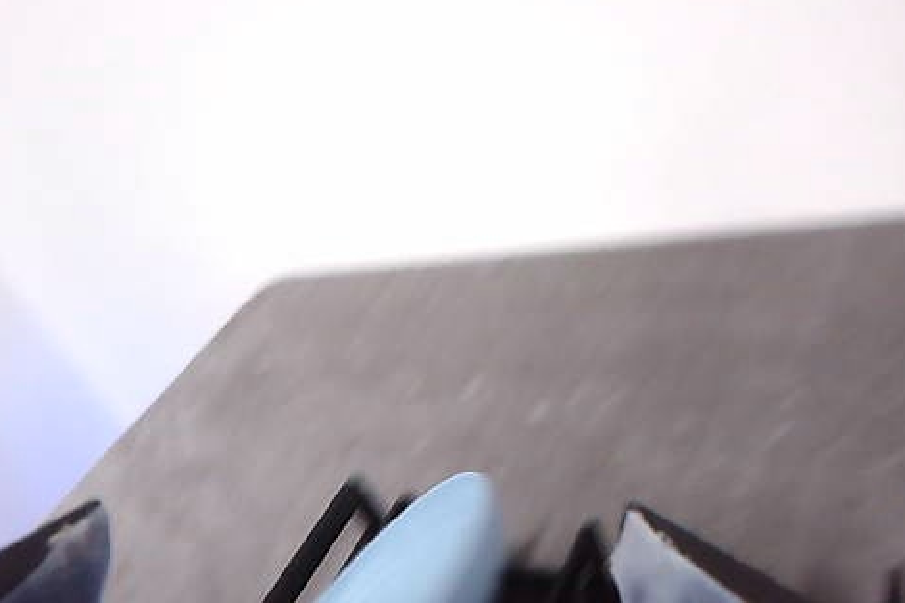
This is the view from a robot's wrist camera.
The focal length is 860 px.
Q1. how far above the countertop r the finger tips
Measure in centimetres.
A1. 35.3 cm

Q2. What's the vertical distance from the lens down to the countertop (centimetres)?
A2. 43.9 cm

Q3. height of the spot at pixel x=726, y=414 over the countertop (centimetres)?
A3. 0.0 cm

